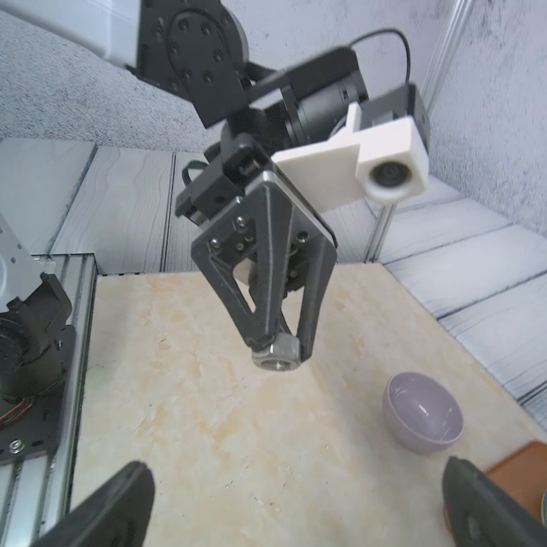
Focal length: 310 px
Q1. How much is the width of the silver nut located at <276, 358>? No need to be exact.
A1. 2 centimeters.

